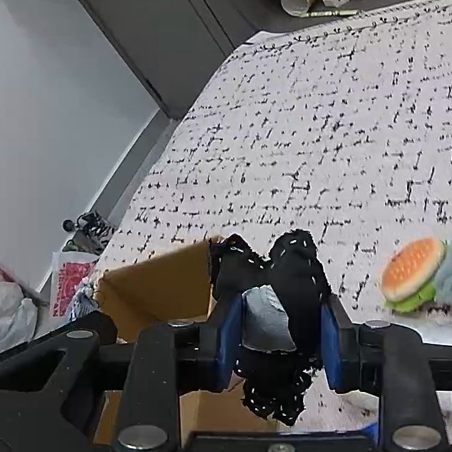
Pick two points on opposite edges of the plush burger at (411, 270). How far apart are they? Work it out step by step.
True span ≈ 5.6 cm
Opposite edges: (400, 312), (420, 239)
Apparent span = √((420 − 400)² + (312 − 239)²) = 76 px
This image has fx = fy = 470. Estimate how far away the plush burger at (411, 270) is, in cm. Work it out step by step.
Distance from the camera = focal length × true span / apparent span = 470 × 5.6 / 76 = 34.6 cm
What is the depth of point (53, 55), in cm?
146.6
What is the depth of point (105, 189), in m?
1.624
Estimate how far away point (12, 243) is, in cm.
133.7
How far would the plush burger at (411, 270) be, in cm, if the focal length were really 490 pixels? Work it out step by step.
Distance from the camera = focal length × true span / apparent span = 490 × 5.6 / 76 = 36.1 cm
